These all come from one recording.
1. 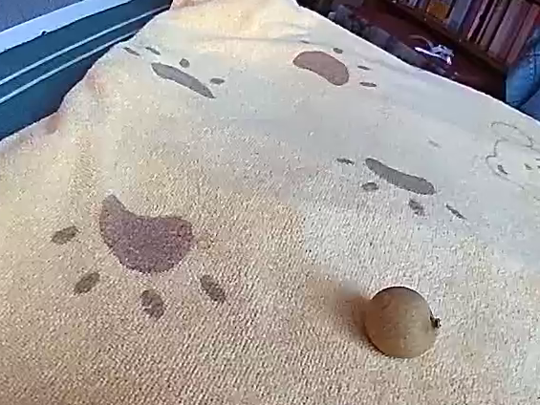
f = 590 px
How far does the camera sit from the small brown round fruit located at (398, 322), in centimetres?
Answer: 21.2 centimeters
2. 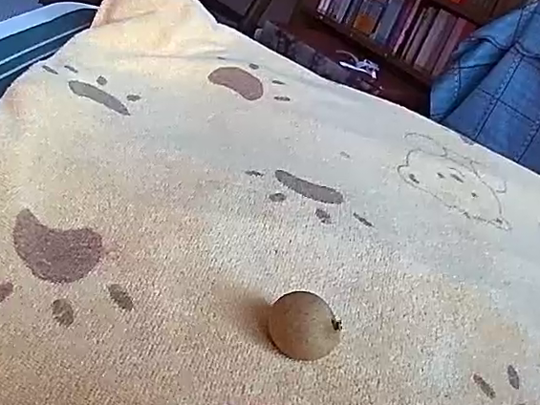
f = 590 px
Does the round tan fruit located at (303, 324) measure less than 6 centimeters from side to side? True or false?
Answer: true
